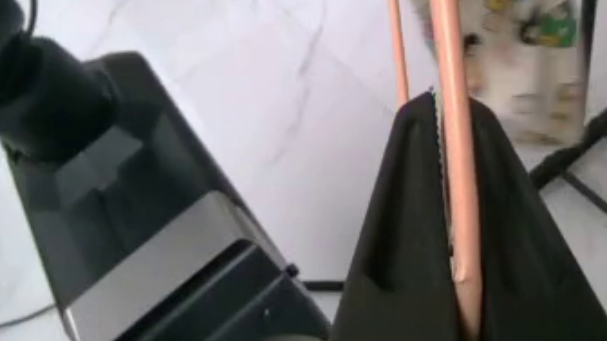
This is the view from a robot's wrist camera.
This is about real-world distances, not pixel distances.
point-to-point distance the spot at column 80, row 313–the spot at column 230, row 219	0.124 meters
the spot at column 186, row 253/the spot at column 18, row 267 farther from lens	the spot at column 18, row 267
the spot at column 329, row 237/the spot at column 188, row 208 closer to camera	the spot at column 188, row 208
the spot at column 78, row 211 depth (from camera)	0.488 meters
camera range to the spot at column 80, row 313	0.446 meters
